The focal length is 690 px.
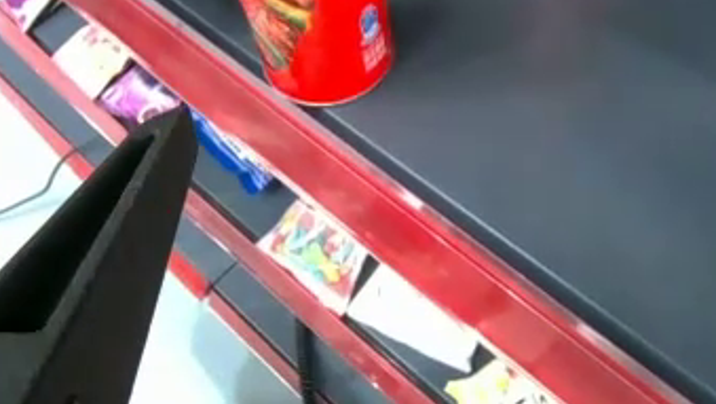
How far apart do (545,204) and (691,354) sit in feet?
0.265

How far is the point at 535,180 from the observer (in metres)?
0.300

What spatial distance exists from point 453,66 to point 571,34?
0.207 feet

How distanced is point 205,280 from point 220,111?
2.945ft

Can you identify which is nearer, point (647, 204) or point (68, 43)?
point (647, 204)

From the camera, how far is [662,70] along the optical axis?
323 mm

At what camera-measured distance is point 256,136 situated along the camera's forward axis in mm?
362

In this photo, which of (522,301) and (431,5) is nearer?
(522,301)

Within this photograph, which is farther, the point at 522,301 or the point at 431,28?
the point at 431,28

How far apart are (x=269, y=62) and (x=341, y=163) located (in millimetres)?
57

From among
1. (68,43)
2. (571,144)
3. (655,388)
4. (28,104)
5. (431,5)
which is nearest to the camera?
(655,388)

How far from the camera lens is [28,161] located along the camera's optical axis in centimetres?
150.9

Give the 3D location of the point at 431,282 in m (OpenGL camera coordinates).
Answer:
(0.033, -0.036, -0.313)

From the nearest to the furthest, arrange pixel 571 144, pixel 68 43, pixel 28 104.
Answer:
1. pixel 571 144
2. pixel 68 43
3. pixel 28 104

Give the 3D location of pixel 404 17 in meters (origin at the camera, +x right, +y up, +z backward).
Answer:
(0.024, 0.097, -0.362)

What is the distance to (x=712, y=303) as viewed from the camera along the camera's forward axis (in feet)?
0.864

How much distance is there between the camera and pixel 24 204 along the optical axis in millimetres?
1458

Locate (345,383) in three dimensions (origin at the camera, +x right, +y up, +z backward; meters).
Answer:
(-0.019, -0.282, -1.112)

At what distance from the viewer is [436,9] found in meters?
0.362

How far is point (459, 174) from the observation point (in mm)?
307

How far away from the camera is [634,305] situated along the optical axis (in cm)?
26.7

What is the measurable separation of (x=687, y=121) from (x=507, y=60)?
89mm

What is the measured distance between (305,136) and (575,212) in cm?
13.1
